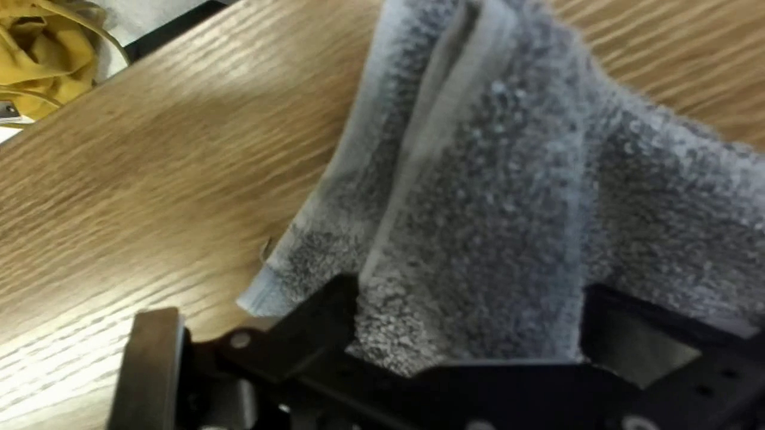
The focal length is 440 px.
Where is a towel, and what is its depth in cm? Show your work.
Location: (519, 187)
Opposite edges: (344, 132), (739, 326)
Apparent size = √((739 - 344)² + (326 - 132)²) = 440 px
Actual size ≈ 12.0 cm
Depth = focal length · actual size / apparent size = 440 · 12.0 / 440 = 12.0 cm
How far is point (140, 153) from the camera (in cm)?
14.5
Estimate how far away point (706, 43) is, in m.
0.120
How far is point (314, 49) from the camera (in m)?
0.130
